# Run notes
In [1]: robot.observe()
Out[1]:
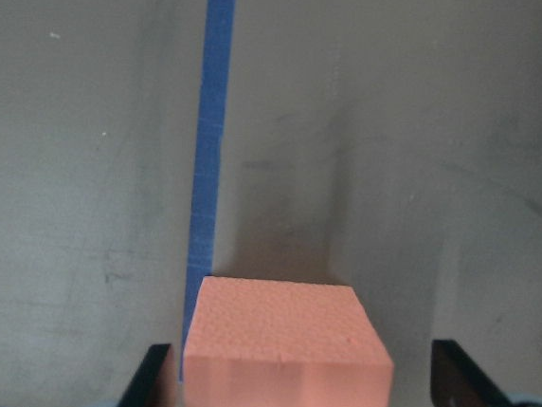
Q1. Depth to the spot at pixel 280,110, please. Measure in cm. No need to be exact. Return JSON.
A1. {"estimate_cm": 17}

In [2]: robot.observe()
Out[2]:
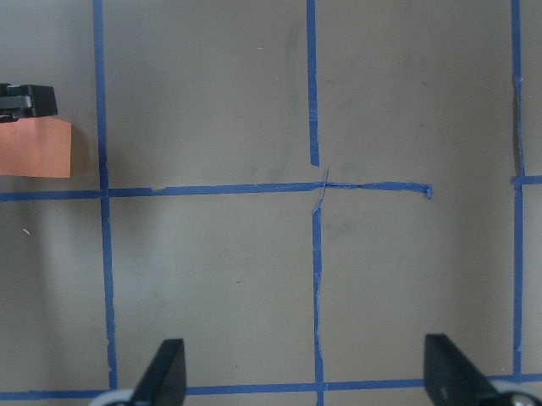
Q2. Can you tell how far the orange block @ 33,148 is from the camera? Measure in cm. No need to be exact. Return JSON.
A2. {"estimate_cm": 39}

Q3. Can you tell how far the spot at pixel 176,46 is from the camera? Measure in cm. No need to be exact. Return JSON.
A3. {"estimate_cm": 45}

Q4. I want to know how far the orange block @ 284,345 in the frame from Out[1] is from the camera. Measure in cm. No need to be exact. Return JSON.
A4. {"estimate_cm": 13}

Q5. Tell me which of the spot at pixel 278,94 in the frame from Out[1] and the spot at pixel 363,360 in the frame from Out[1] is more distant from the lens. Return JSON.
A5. {"estimate": "spot at pixel 278,94 in the frame from Out[1]"}

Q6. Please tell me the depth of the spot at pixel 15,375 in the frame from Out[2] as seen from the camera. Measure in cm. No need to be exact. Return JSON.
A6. {"estimate_cm": 46}

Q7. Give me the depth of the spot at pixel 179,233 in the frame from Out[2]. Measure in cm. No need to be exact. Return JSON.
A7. {"estimate_cm": 46}

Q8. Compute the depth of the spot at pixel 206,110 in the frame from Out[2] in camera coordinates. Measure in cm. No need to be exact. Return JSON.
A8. {"estimate_cm": 45}

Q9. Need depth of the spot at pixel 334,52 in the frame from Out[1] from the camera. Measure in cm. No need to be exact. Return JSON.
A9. {"estimate_cm": 16}

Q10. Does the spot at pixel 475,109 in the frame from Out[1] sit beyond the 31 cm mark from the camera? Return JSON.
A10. {"estimate": false}

